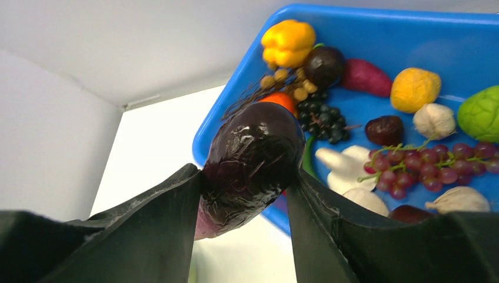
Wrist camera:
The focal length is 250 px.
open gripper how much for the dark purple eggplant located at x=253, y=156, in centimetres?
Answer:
4
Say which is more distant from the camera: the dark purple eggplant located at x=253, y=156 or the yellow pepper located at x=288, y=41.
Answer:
yellow pepper
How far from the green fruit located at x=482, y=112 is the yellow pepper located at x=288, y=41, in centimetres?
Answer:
25
